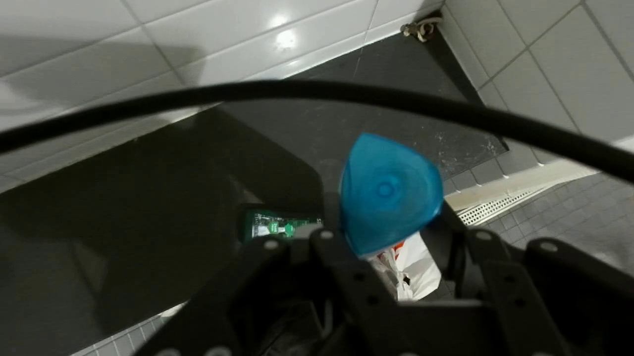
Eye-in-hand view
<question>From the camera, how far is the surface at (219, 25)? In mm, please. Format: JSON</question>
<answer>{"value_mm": 324}</answer>
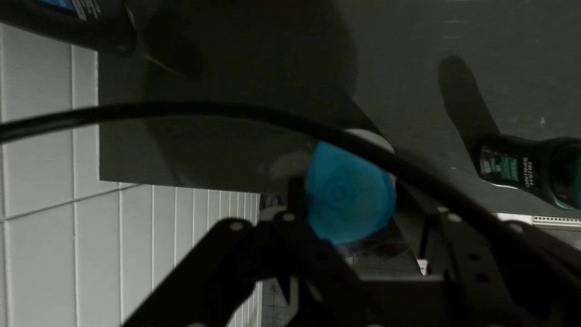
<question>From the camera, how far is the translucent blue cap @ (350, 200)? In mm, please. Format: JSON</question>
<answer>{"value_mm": 152}</answer>
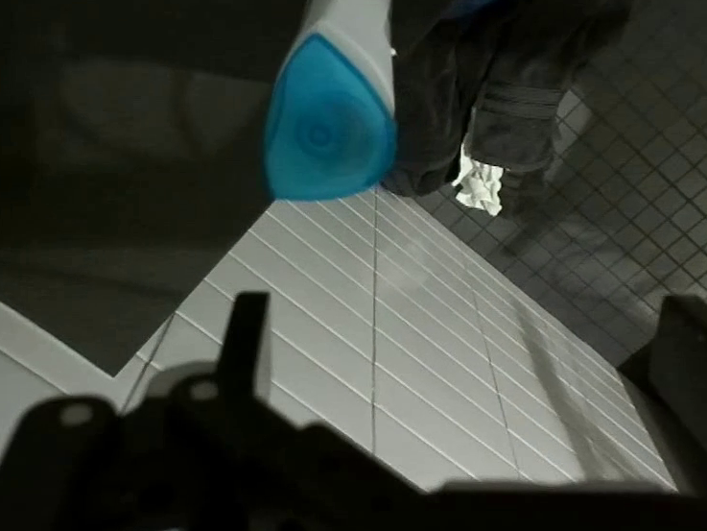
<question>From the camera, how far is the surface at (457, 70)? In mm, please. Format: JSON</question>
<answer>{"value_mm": 1297}</answer>
